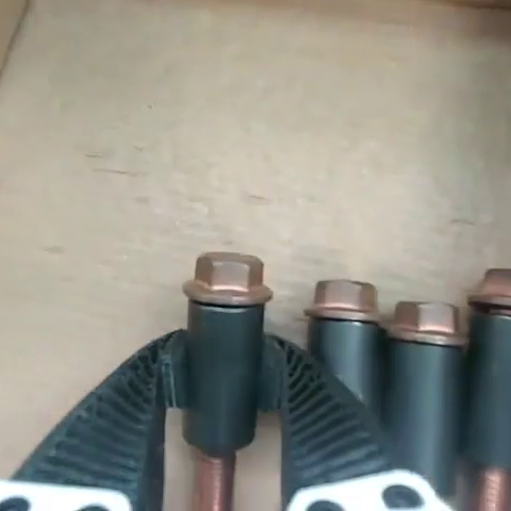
Q1. If I add a logo on one half, which half keeps it off the copper bolt seen at (350, 300), right or left?
A: right
B: left
A1. B

Q2. Is it true that the part of the box seen at (405, 146) is anywhere but the left half of the image?
A: yes
B: no
A2. A

Q3. If the image were mirrored left to right before planning, on which side, left or right, would the box seen at (405, 146) appear?
A: left
B: right
A3. A

